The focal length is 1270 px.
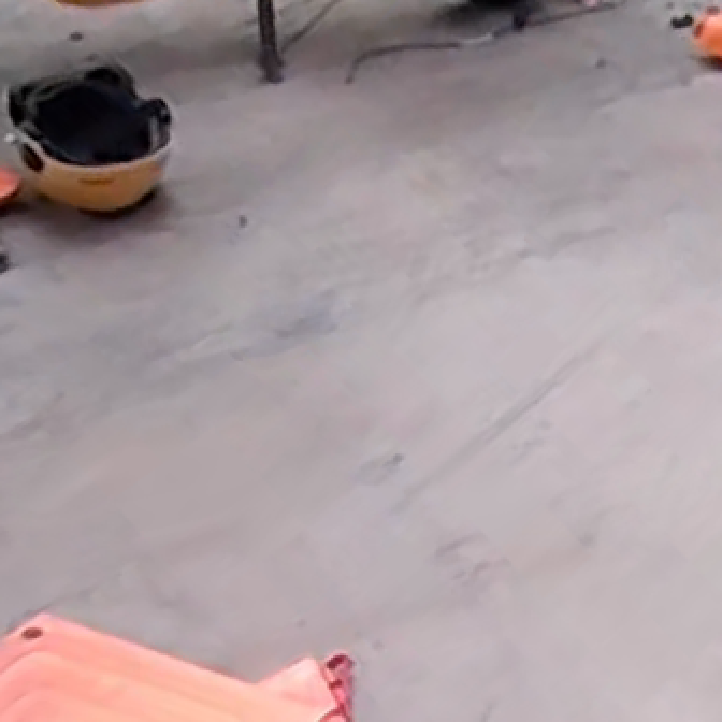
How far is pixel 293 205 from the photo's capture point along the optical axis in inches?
74.20

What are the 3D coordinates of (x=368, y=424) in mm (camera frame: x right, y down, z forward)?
(9, 73, 1469)

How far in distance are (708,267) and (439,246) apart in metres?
0.367

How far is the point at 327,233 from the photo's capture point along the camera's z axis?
178.6cm

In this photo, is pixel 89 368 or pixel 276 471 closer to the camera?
pixel 276 471

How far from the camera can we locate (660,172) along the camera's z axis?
1.910 metres

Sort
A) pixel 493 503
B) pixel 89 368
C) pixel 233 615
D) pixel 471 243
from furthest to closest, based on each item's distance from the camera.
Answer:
pixel 471 243
pixel 89 368
pixel 493 503
pixel 233 615

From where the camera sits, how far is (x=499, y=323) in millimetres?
1631

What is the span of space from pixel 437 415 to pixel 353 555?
0.830 feet

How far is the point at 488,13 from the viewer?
2.356 m

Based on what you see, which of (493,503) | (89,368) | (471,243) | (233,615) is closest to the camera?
(233,615)

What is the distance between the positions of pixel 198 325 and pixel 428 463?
14.85 inches

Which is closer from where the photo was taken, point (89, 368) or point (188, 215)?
point (89, 368)

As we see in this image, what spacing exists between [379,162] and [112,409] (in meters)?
0.649

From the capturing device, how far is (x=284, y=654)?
1.208 m

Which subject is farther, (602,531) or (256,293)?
(256,293)

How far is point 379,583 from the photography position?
1273mm

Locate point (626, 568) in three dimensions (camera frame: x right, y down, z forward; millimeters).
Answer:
(272, 212, 1297)

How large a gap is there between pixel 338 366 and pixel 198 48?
100.5 centimetres

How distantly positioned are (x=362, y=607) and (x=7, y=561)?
368mm

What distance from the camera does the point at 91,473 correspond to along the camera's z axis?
54.66 inches

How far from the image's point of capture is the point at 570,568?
130.3 centimetres

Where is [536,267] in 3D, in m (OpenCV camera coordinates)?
(0.236, -0.126, 1.714)
